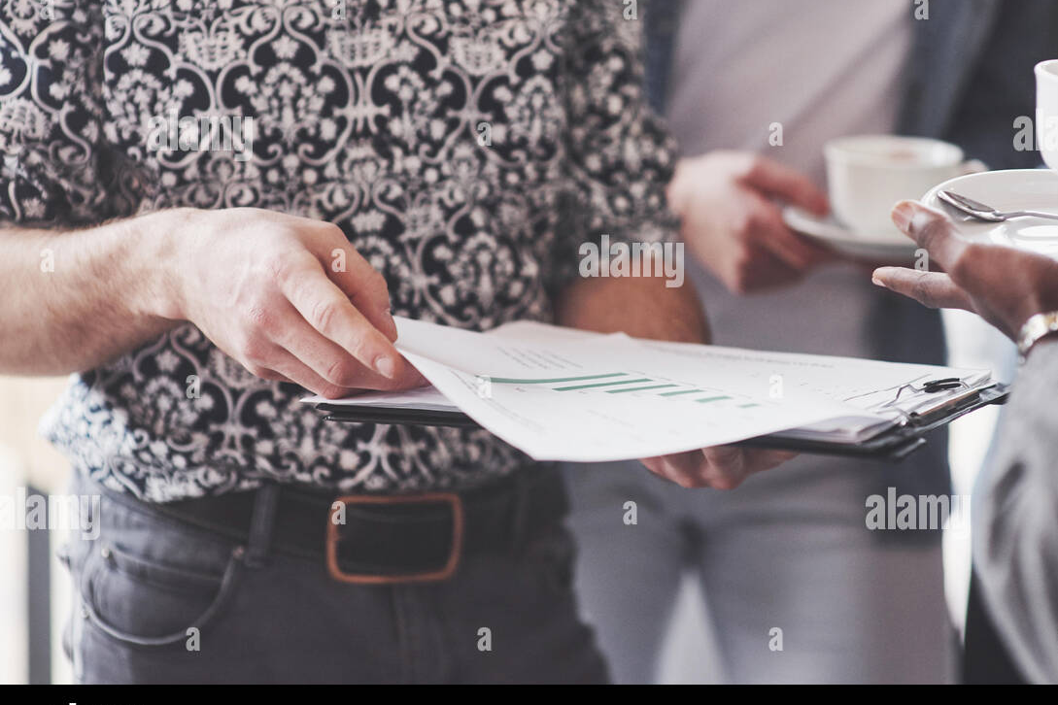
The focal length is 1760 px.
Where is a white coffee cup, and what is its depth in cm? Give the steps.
Position in the image: (885, 177)
Endpoints: (829, 194), (981, 162)
Size in pixels = √((981 − 829)² + (194 − 162)²) = 155 px
Physical size ≈ 11.7 cm
Distance from the camera = focal length × physical size ÷ size in pixels = 1760 × 11.7 ÷ 155 = 132.9 cm
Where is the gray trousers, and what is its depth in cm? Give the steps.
Position in the image: (314, 616)
Endpoints: (79, 597), (590, 631)
Size in pixels = √((590 − 79)² + (631 − 597)²) = 512 px
Physical size ≈ 34.3 cm
Distance from the camera = focal length × physical size ÷ size in pixels = 1760 × 34.3 ÷ 512 = 117.9 cm
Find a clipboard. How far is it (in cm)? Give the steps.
Position in the image: (790, 439)
Endpoints: (324, 419), (1006, 399)
Size in pixels = √((1006 − 324)² + (419 − 399)²) = 682 px
Physical size ≈ 35.2 cm
Distance from the camera = focal length × physical size ÷ size in pixels = 1760 × 35.2 ÷ 682 = 90.8 cm
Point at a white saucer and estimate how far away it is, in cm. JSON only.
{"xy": [1030, 227], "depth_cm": 92.8}
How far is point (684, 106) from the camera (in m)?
1.595
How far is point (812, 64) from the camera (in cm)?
155.5
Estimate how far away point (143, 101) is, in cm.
112.3
